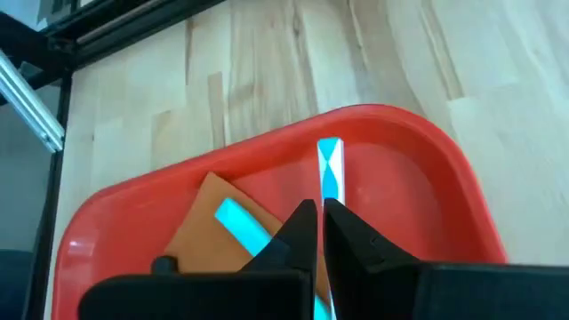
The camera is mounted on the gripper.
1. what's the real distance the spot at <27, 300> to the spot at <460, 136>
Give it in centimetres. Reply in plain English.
The distance of the spot at <27, 300> from the spot at <460, 136> is about 43.2 cm.
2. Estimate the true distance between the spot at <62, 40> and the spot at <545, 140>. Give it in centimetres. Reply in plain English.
Between the spot at <62, 40> and the spot at <545, 140>, the distance is 50.7 cm.
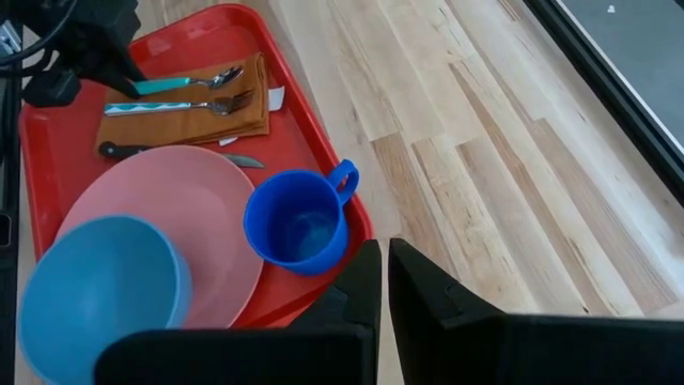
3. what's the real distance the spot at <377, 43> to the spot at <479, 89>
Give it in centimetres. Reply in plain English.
The distance of the spot at <377, 43> from the spot at <479, 89> is about 15.1 cm.
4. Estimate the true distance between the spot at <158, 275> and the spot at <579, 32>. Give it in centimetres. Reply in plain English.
Between the spot at <158, 275> and the spot at <579, 32>, the distance is 57.2 cm.
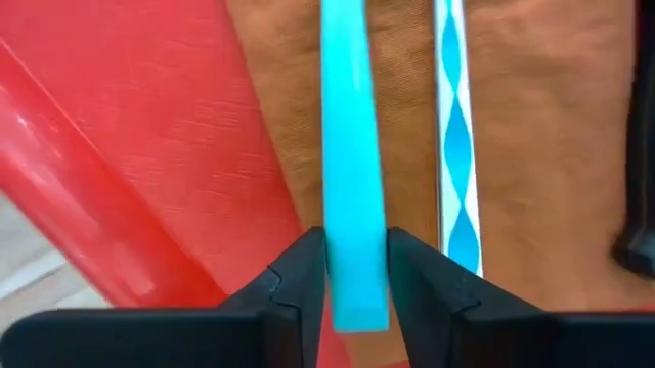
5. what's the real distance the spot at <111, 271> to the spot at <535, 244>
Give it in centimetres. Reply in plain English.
The distance of the spot at <111, 271> from the spot at <535, 244> is about 14.9 cm.
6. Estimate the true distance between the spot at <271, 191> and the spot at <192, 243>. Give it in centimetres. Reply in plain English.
Between the spot at <271, 191> and the spot at <192, 243>, the distance is 3.5 cm.
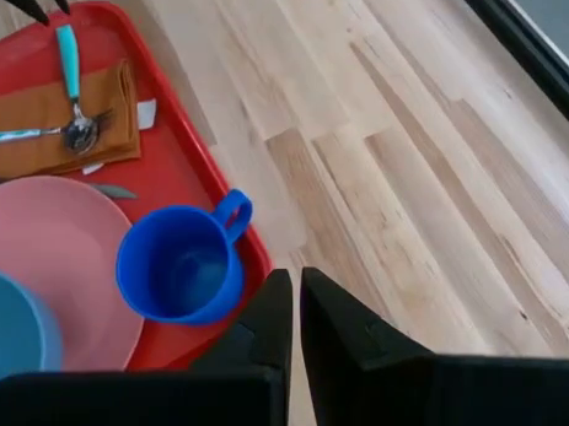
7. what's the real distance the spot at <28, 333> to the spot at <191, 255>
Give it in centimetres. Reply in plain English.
The distance of the spot at <28, 333> from the spot at <191, 255> is about 16.1 cm.
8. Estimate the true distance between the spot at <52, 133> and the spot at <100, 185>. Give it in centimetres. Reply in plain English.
Between the spot at <52, 133> and the spot at <100, 185>, the distance is 8.8 cm.
